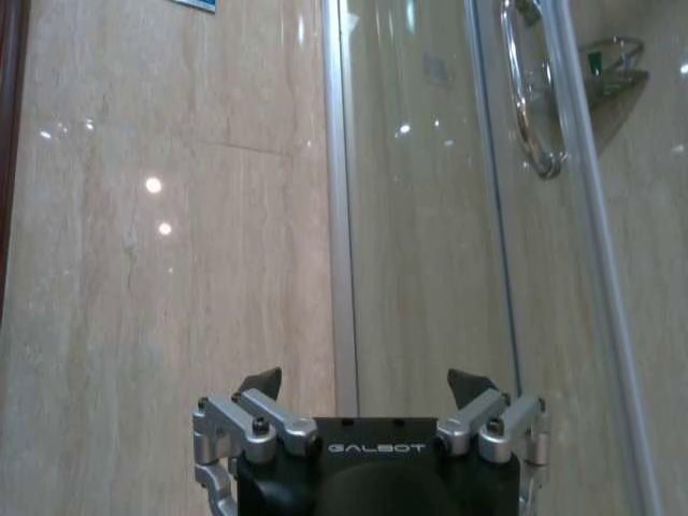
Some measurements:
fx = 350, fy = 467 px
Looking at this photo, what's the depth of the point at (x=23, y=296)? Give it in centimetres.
~49.4 cm.
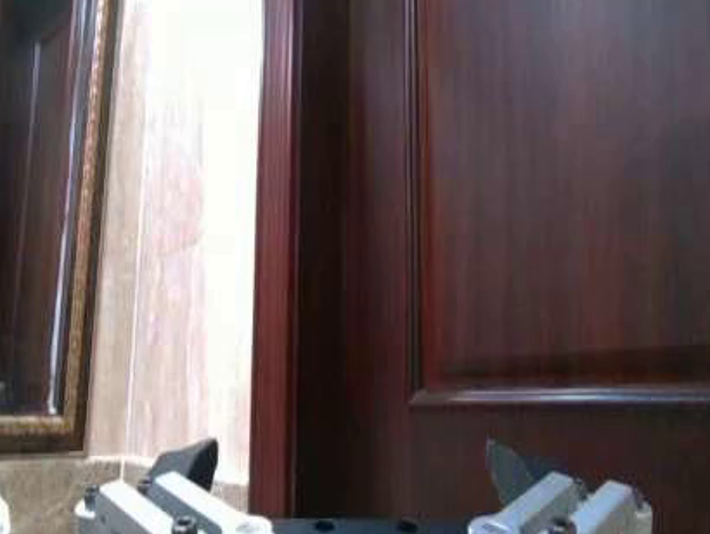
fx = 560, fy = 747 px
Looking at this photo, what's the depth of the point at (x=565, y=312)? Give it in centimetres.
~65.5 cm.
